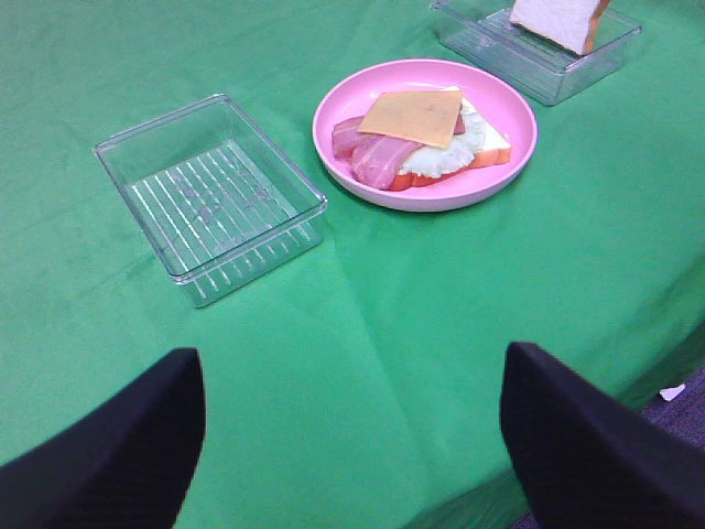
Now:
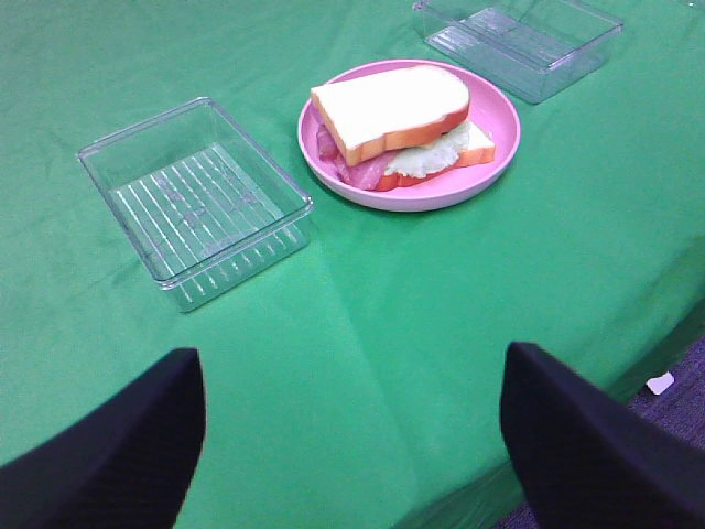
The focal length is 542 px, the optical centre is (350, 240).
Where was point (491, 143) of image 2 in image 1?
[507, 144]
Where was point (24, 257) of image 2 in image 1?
[41, 250]
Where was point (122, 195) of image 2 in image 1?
[138, 190]
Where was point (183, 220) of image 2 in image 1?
[197, 216]
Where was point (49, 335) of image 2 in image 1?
[64, 327]
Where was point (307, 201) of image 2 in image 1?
[322, 199]
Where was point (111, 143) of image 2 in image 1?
[128, 139]
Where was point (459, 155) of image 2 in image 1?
[475, 156]
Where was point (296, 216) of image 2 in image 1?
[310, 214]
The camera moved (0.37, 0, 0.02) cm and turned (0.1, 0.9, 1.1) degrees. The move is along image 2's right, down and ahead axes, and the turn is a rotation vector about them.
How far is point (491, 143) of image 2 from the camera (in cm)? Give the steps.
In image 1: (507, 144)
Lens distortion: small
Without the rotation = (507, 144) rotated by (-0.1, -0.9, -1.1) degrees = (496, 142)
Shift in x = 496 - 491 = 5 px, too small to triangulate
Depth by eye ≈ 50.7 cm
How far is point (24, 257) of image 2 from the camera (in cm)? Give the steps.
In image 1: (41, 250)
Lens distortion: small
Without the rotation = (41, 250) rotated by (-0.1, -0.9, -1.1) degrees = (30, 257)
Shift in x = 30 - 24 = 6 px, too small to triangulate
Depth by eye ≈ 47.1 cm
